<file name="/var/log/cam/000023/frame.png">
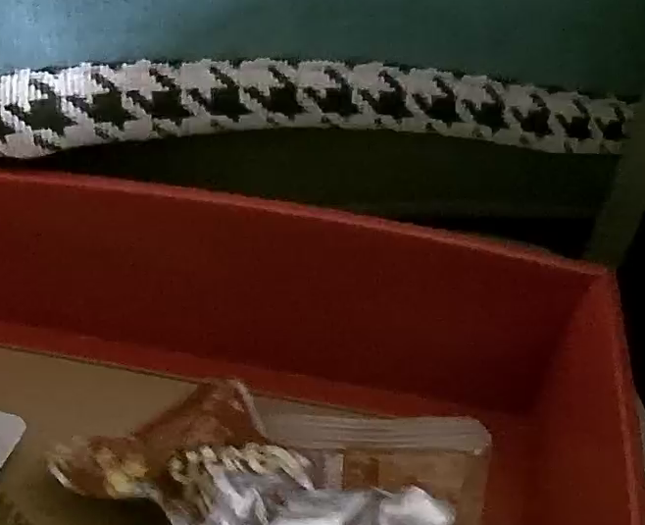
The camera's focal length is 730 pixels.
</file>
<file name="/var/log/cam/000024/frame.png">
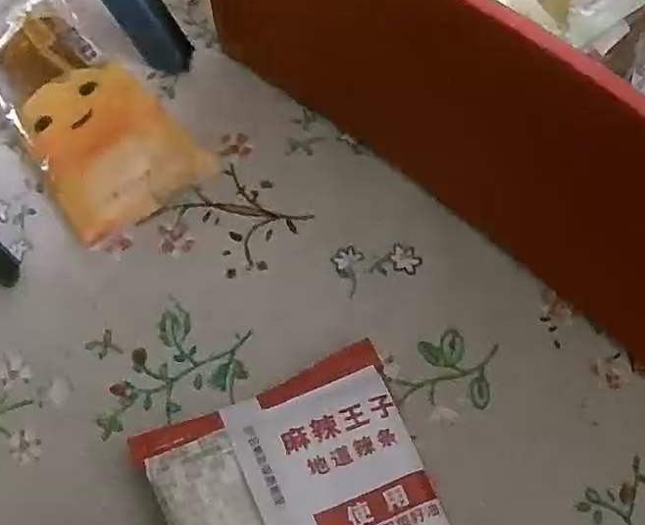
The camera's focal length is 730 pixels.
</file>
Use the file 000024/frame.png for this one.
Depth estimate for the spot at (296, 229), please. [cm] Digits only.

19.5

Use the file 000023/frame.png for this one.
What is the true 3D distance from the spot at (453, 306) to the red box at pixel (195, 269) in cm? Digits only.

7.6

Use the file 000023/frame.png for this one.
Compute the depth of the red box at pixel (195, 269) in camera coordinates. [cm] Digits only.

21.3

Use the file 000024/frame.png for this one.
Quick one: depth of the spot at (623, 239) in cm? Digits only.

14.8

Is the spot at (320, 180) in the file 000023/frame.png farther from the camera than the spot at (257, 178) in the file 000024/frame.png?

Yes.

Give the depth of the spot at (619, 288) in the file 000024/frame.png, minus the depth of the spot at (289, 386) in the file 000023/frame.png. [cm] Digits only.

-7.1

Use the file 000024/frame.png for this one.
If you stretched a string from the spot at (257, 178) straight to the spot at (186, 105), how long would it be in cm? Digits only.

3.9

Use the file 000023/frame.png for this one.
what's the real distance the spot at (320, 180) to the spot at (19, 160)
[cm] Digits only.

9.8

